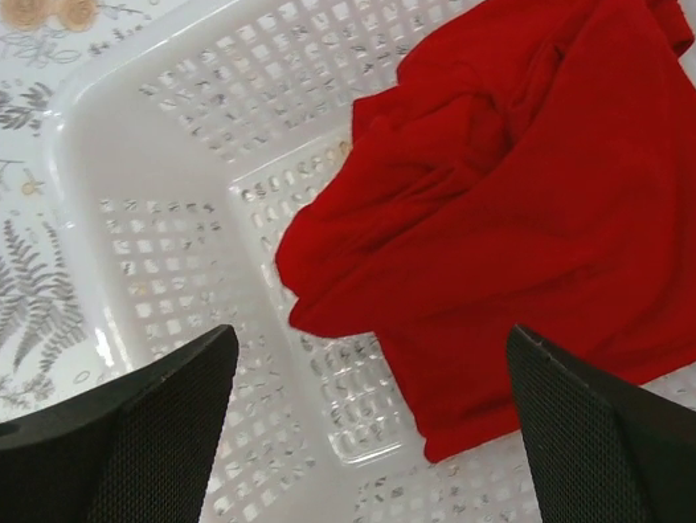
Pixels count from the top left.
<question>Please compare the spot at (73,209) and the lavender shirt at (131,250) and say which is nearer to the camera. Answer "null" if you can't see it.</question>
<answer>null</answer>
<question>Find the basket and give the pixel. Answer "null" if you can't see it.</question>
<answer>(150,199)</answer>
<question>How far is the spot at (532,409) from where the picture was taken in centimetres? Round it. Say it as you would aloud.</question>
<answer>Twelve centimetres.</answer>
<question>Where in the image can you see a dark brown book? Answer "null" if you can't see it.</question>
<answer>null</answer>
